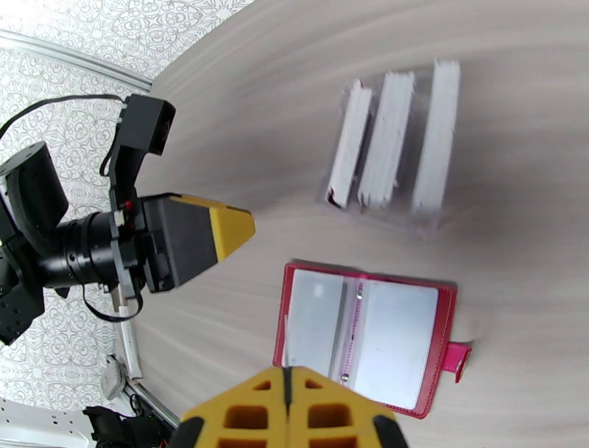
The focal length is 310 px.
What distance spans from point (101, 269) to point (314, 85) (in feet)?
0.886

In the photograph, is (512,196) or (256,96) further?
(256,96)

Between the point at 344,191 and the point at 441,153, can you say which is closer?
the point at 441,153

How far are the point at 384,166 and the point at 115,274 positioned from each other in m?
0.204

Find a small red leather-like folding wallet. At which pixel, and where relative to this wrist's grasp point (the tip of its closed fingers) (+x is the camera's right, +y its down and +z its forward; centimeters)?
(368, 331), offset (5.8, 3.2, 14.0)

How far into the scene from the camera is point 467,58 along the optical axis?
0.651ft

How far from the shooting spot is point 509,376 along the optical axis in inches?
5.97

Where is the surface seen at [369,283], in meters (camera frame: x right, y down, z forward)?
(0.061, 0.043, 0.238)

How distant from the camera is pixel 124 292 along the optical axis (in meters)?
0.181

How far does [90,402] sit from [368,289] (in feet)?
2.547

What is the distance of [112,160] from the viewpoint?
0.198m

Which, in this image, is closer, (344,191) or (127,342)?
(344,191)

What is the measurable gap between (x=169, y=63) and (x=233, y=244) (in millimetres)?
677

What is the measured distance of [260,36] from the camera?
15.39 inches

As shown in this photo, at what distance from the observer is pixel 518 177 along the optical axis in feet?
0.557

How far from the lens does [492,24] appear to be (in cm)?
18.0

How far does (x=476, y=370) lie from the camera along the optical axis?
17.0 centimetres

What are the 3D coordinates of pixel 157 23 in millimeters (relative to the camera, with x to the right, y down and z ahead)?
(-290, -439, 500)
